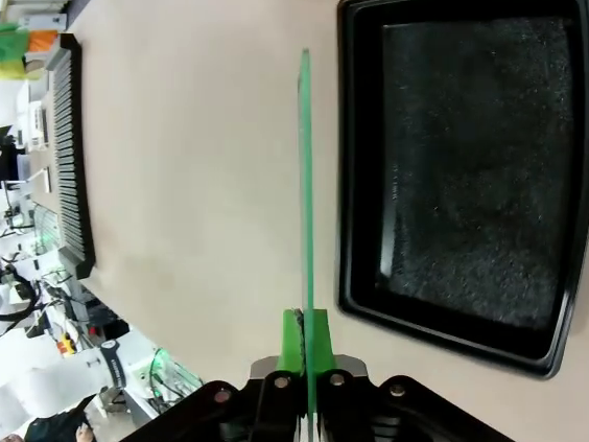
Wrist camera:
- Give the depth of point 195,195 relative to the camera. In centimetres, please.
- Somewhere near 37.8 cm.
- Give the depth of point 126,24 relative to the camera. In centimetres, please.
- Somewhere near 44.4 cm.
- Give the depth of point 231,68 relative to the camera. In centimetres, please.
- Somewhere near 30.7 cm.
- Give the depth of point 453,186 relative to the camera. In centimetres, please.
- Somewhere near 18.5 cm.
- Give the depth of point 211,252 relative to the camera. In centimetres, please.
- Somewhere near 37.5 cm.
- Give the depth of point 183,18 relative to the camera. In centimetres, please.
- Somewhere near 34.8 cm.
